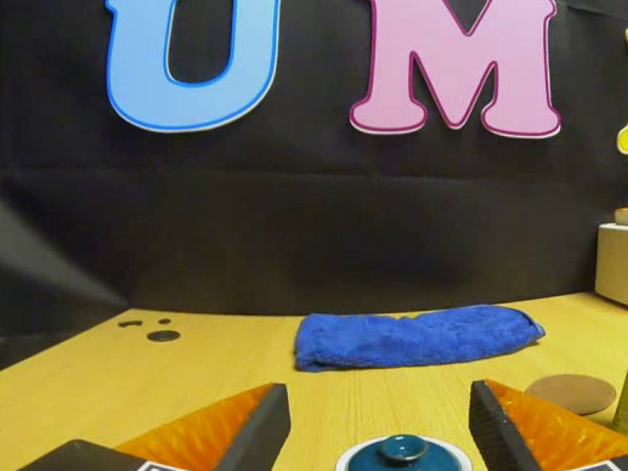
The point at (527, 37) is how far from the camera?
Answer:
approximately 19.7 inches
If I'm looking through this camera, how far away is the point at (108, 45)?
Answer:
approximately 19.8 inches
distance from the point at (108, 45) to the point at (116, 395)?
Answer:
approximately 22.4 inches
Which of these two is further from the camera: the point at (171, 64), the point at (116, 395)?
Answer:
the point at (171, 64)
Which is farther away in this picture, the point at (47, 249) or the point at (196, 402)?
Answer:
the point at (47, 249)
